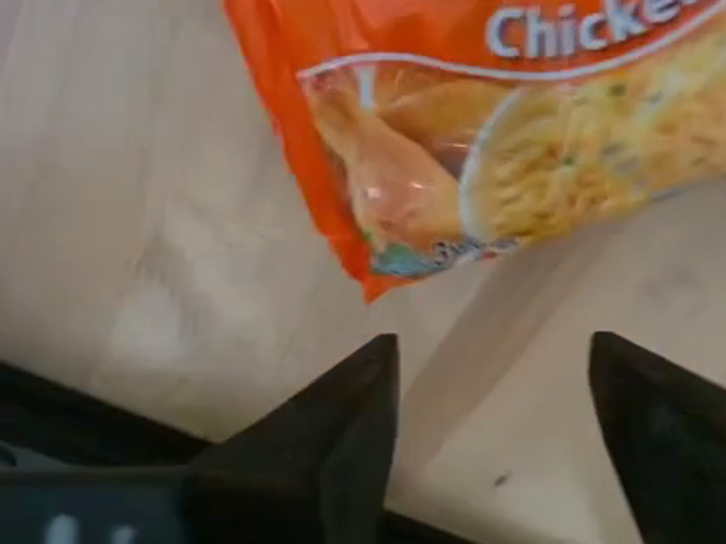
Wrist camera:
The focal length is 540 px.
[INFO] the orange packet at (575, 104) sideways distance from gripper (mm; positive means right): 17
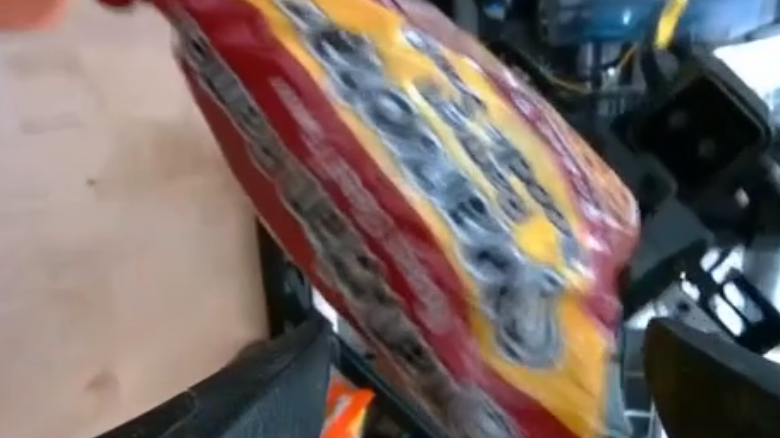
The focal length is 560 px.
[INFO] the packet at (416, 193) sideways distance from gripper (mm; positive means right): -14
